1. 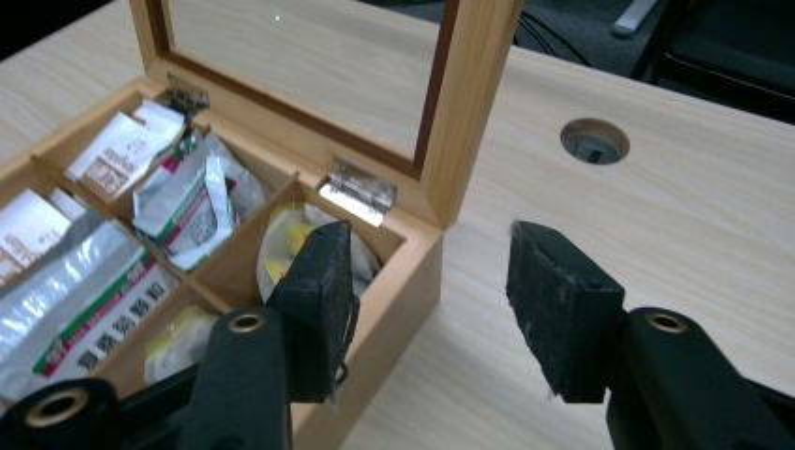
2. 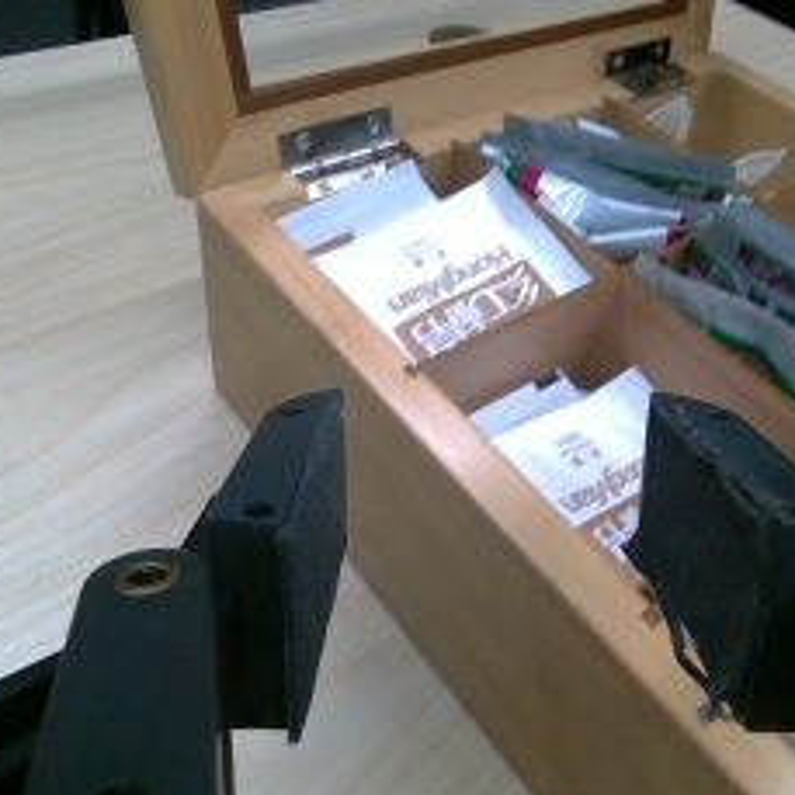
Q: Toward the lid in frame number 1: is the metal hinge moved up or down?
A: up
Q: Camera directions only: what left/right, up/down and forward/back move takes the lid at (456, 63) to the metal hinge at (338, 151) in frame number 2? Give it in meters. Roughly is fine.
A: 0.03 left, 0.03 down, 0.02 back
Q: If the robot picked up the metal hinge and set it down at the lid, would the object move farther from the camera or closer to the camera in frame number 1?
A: farther
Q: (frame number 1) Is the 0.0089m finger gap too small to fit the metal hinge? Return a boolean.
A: true
